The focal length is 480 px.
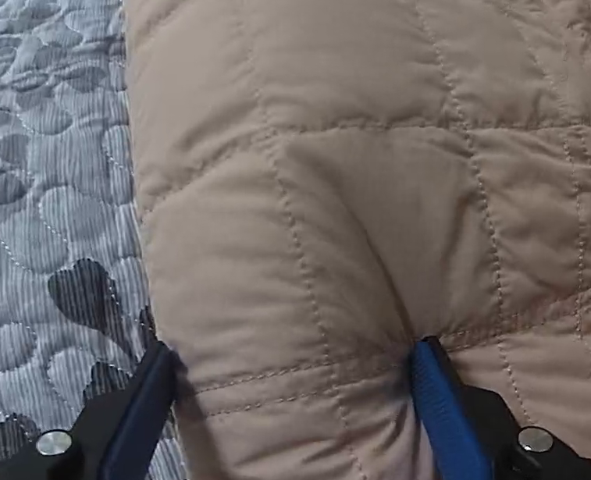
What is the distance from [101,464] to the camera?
0.232ft

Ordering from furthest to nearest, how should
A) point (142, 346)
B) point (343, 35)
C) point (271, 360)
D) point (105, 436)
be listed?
point (142, 346) → point (343, 35) → point (271, 360) → point (105, 436)

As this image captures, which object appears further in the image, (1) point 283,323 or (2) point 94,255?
(2) point 94,255

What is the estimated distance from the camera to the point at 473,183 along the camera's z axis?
12.3 centimetres

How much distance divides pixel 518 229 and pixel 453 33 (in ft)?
0.219

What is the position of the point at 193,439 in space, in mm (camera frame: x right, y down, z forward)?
(-25, 49, 109)

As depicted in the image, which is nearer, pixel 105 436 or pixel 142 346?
pixel 105 436

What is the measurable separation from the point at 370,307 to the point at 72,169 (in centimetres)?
13.1

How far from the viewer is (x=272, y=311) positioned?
0.347 feet

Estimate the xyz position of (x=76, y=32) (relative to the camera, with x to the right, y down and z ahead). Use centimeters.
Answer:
(-11.6, -10.9, 21.6)

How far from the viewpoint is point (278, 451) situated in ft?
0.328

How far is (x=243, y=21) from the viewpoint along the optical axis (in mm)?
128

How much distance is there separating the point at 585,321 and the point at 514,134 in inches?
2.46

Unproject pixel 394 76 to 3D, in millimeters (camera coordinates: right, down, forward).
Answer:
(28, -45, 125)

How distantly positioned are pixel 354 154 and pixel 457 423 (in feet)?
0.220

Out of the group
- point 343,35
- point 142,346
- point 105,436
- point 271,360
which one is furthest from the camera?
point 142,346

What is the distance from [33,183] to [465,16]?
0.172 m

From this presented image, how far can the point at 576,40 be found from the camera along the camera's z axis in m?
0.161

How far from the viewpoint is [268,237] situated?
10.9cm

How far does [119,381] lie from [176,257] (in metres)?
0.055

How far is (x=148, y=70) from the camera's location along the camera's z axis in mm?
142

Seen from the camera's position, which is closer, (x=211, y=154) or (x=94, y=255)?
(x=211, y=154)

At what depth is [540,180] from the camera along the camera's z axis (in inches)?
5.08
